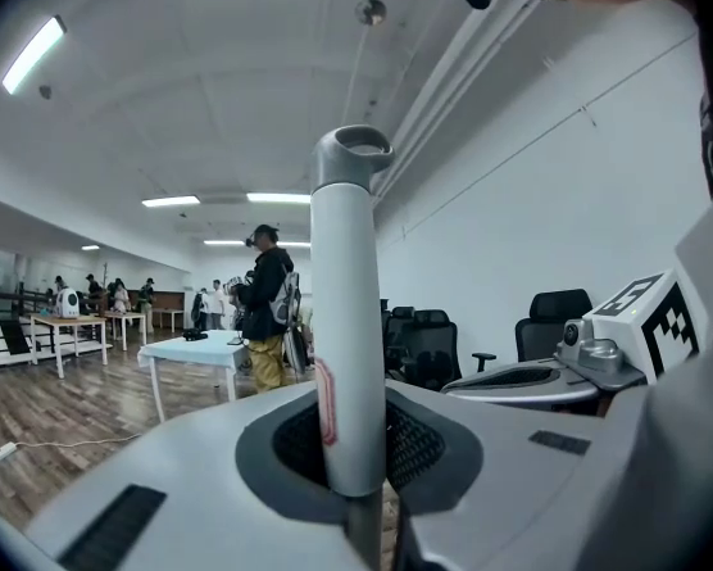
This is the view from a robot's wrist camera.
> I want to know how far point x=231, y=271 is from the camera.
Around 5.27 meters
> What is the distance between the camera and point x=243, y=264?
Around 5.38 meters
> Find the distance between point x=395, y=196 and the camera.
Around 3.20 meters
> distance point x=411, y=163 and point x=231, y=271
Around 5.54 meters
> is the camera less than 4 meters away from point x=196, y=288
No
